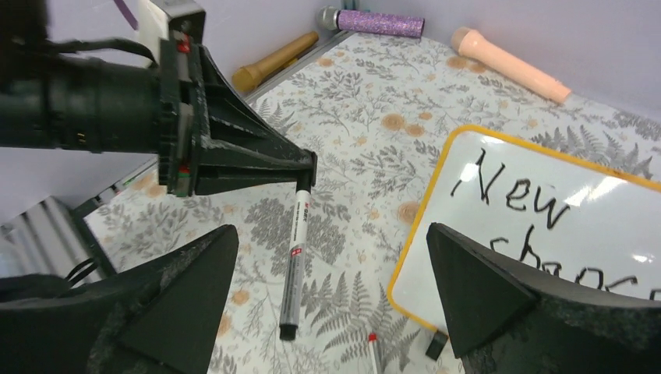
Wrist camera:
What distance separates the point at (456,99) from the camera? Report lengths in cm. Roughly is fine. Approx. 59 centimetres
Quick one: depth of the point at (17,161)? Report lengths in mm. Approx. 505 millimetres
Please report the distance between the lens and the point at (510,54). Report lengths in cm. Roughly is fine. Approx. 62 centimetres
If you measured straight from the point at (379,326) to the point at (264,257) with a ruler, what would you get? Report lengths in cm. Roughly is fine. Approx. 17 centimetres
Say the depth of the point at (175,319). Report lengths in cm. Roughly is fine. Approx. 9 centimetres
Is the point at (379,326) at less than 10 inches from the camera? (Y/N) N
